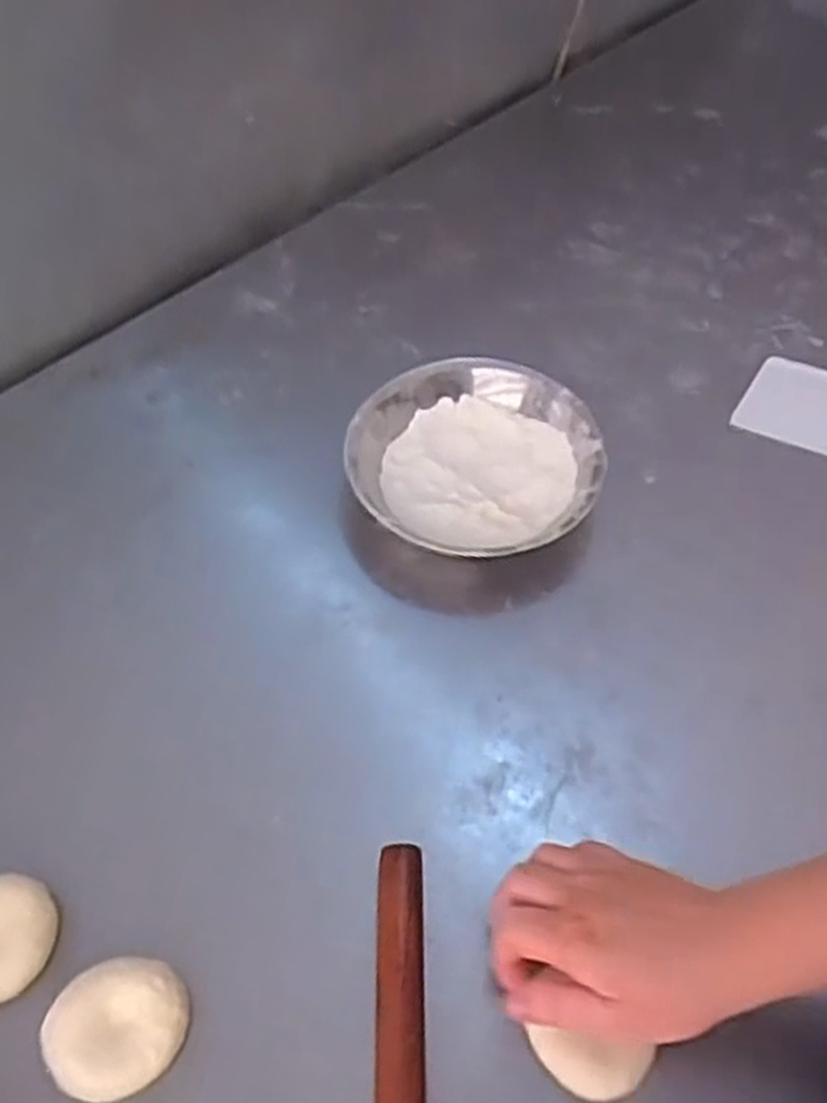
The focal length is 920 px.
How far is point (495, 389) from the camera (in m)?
0.687
